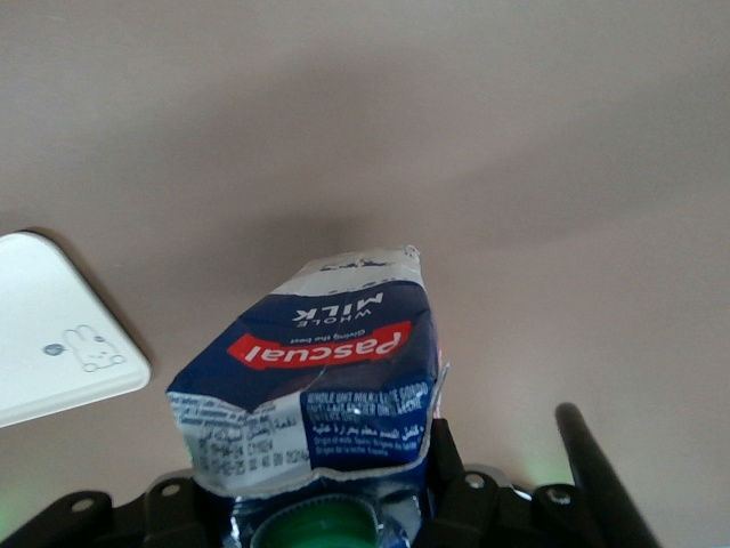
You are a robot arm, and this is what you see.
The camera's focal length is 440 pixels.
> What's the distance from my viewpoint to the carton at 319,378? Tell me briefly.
4.4 inches or so.
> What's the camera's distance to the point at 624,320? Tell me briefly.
Around 18.5 inches.
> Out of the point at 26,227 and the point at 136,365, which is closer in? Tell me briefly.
Pretty sure it's the point at 26,227.
